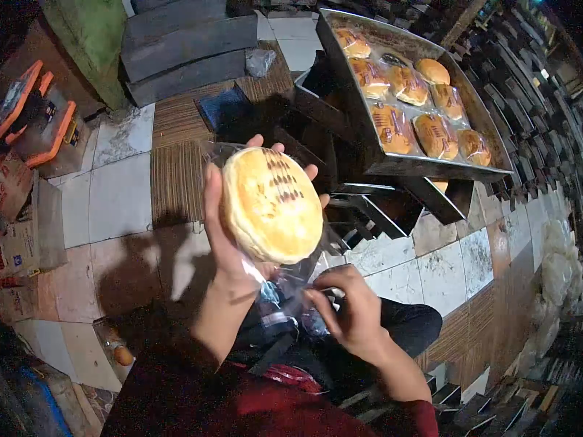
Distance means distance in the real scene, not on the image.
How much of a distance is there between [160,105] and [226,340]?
4.019 ft

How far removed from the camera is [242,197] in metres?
0.17

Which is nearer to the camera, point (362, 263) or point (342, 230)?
point (342, 230)

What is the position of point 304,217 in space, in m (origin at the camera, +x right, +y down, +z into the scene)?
(0.012, -0.001, 0.208)

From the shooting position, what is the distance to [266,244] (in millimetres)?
170

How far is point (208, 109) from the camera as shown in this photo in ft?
3.26

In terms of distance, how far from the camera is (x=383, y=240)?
99.3 cm

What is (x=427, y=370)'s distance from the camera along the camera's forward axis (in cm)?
88.7

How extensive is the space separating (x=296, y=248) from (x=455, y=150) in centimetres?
36.6

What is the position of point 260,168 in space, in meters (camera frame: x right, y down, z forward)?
(-0.027, -0.044, 0.192)

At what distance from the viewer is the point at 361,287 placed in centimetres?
20.4

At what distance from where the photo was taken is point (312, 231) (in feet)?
0.68

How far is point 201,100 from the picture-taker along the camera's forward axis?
1.00 m

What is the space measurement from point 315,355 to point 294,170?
358 mm

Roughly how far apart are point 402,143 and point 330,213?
484 millimetres

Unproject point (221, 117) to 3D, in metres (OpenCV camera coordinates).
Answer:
(-0.345, -0.509, 1.000)

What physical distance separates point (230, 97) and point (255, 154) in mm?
1051

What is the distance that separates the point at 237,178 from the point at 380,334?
0.24m

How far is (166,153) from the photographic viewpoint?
90.1cm
